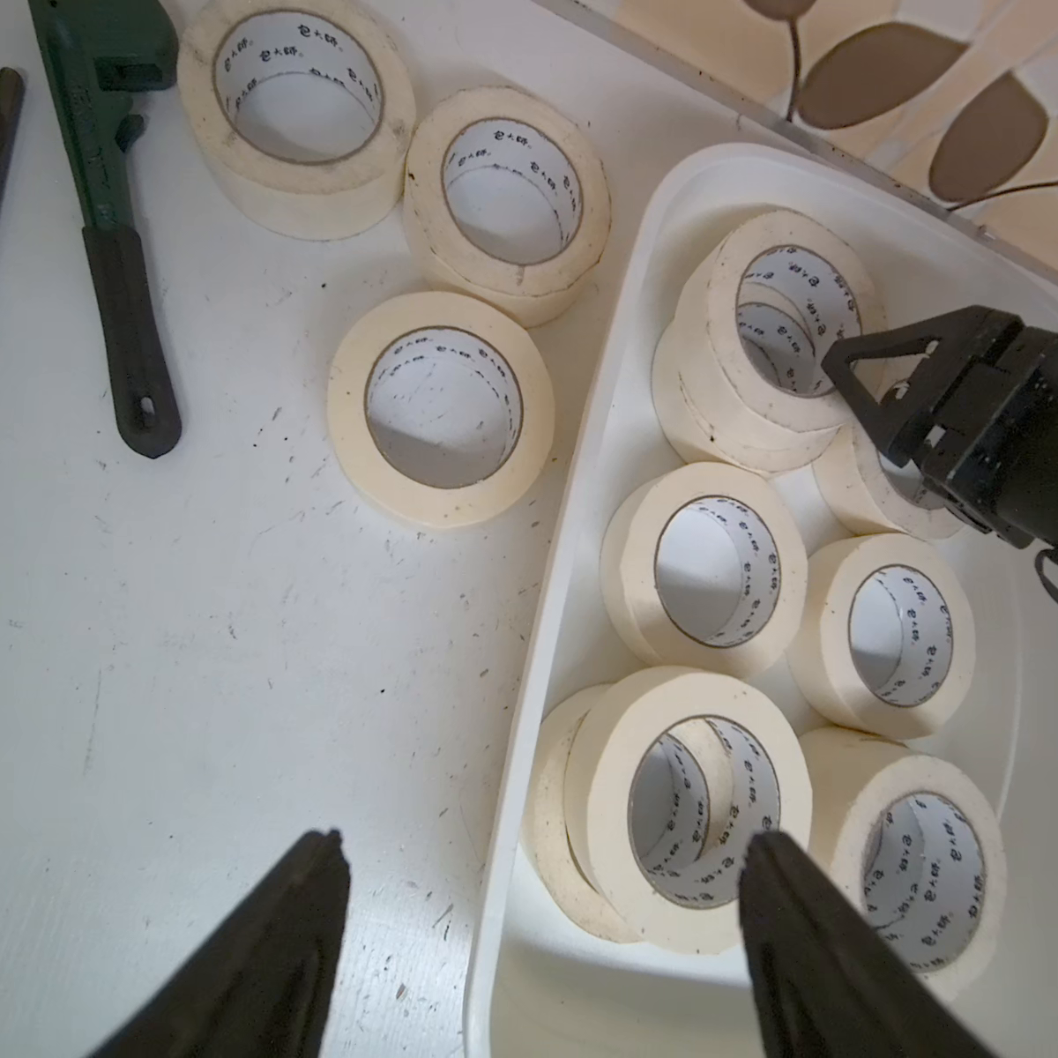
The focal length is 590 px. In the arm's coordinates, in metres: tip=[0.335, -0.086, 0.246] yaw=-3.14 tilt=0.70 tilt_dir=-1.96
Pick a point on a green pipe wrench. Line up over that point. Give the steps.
Green pipe wrench: at (106, 41)
Where the gripper would land: (413, 702)
Gap right in the image ~ -0.162 m
Gap up in the image ~ 0.303 m
Image right, in the arm's axes = (cos(yaw), sin(yaw)) = (cos(-3.14), sin(-3.14)) = (-1.000, -0.002)
Image up, in the arm's axes = (-sin(yaw), cos(yaw)) = (0.002, -1.000)
Move = gap right * image right + gap up * image up = -0.162 * (-1.000, -0.002) + 0.303 * (0.002, -1.000) = (0.163, -0.303) m
Goal = tip + move = (0.335, -0.086) + (0.163, -0.303) = (0.498, -0.389) m
Distance to move = sqrt(0.163**2 + (-0.303)**2) = 0.344 m
Already lined up (within 0.02 m)? 0.344 >= 0.02, so no
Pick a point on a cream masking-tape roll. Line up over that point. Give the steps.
Cream masking-tape roll: at (441, 402)
Where the gripper would land: (413, 702)
Gap right in the image ~ 0.009 m
Gap up in the image ~ 0.156 m
Image right, in the arm's axes = (cos(yaw), sin(yaw)) = (cos(-3.14), sin(-3.14)) = (-1.000, -0.002)
Image up, in the arm's axes = (-sin(yaw), cos(yaw)) = (0.002, -1.000)
Move = gap right * image right + gap up * image up = 0.009 * (-1.000, -0.002) + 0.156 * (0.002, -1.000) = (-0.009, -0.156) m
Goal = tip + move = (0.335, -0.086) + (-0.009, -0.156) = (0.326, -0.242) m
Distance to move = sqrt((-0.009)**2 + (-0.156)**2) = 0.156 m
Already lined up (within 0.02 m)? 0.156 >= 0.02, so no
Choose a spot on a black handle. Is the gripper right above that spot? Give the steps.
Black handle: at (141, 387)
Where the gripper would land: (413, 702)
Gap right in the image ~ -0.135 m
Gap up in the image ~ 0.143 m
Image right, in the arm's axes = (cos(yaw), sin(yaw)) = (cos(-3.14), sin(-3.14)) = (-1.000, -0.002)
Image up, in the arm's axes = (-sin(yaw), cos(yaw)) = (0.002, -1.000)
Move = gap right * image right + gap up * image up = -0.135 * (-1.000, -0.002) + 0.143 * (0.002, -1.000) = (0.135, -0.143) m
Goal = tip + move = (0.335, -0.086) + (0.135, -0.143) = (0.470, -0.229) m
Distance to move = sqrt(0.135**2 + (-0.143)**2) = 0.197 m
Lined up (within 0.02 m)? 0.197 >= 0.02, so no
